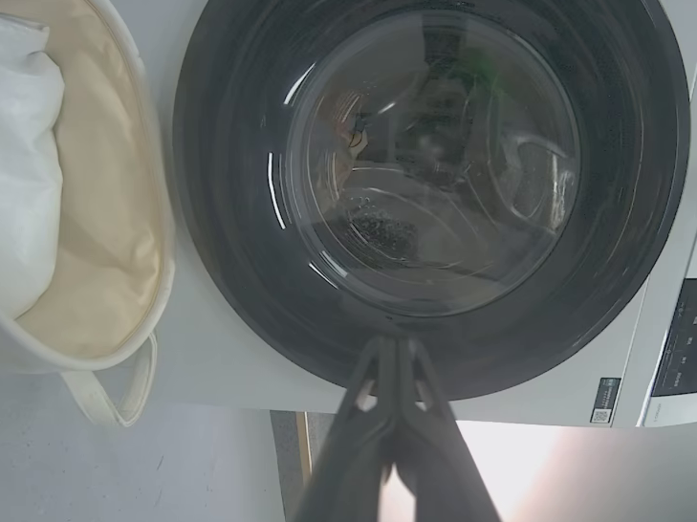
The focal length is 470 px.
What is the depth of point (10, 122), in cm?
42.2
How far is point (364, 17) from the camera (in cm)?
43.5
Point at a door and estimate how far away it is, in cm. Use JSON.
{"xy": [638, 158], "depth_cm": 42.7}
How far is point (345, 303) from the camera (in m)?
0.53
